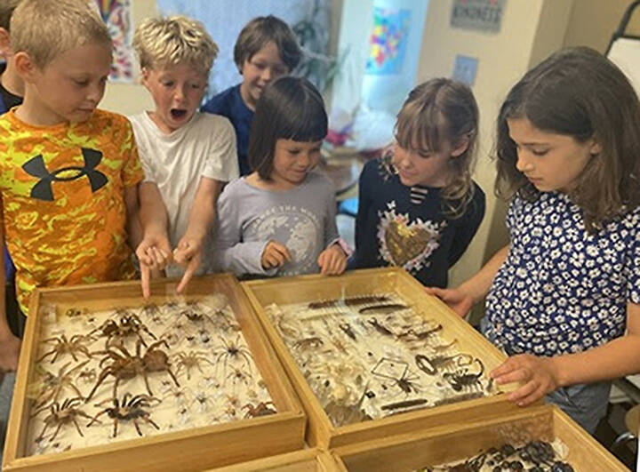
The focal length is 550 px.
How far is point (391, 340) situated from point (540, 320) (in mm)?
323

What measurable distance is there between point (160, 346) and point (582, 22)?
1.97 m

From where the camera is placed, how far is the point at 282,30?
1649mm

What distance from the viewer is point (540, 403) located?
1.01 m

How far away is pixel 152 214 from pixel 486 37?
1347mm

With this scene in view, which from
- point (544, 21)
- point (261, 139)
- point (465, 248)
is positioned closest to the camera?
point (261, 139)

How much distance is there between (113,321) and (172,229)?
0.36 m

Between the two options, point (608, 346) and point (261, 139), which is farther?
point (261, 139)

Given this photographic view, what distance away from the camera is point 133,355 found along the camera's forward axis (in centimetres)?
103

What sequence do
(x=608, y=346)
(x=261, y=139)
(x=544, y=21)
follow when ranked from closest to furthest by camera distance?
(x=608, y=346), (x=261, y=139), (x=544, y=21)

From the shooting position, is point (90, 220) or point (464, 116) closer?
point (90, 220)

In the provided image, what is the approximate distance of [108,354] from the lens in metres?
1.02

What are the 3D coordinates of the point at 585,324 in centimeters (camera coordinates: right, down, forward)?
(55, 18, 114)

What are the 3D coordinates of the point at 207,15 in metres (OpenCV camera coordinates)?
(-0.45, -0.87, 2.18)

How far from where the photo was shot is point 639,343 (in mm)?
1056

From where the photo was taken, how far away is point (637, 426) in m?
1.57

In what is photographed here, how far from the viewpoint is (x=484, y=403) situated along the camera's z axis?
965 millimetres

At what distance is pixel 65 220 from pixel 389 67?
3.53 ft

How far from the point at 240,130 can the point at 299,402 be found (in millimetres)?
937

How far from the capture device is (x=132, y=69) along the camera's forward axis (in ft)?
7.19

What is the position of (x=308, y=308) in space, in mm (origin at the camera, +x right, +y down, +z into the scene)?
(-26, 167, 1265)

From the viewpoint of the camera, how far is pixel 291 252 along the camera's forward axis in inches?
54.7

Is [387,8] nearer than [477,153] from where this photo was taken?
No
